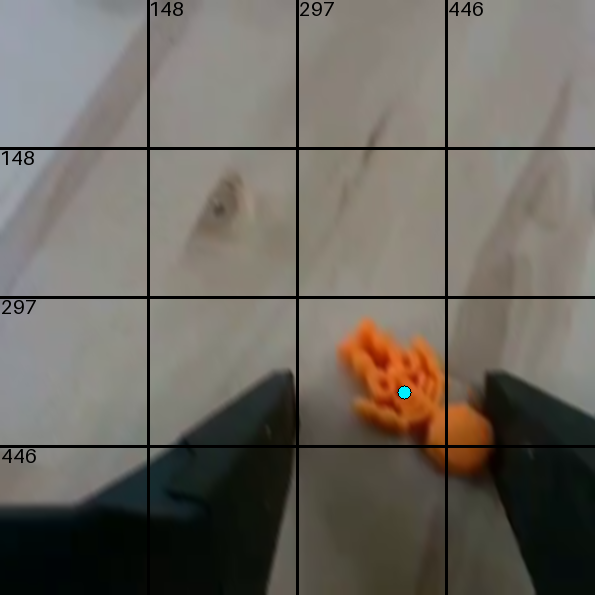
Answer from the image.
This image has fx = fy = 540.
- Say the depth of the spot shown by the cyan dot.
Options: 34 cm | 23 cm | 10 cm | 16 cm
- 10 cm
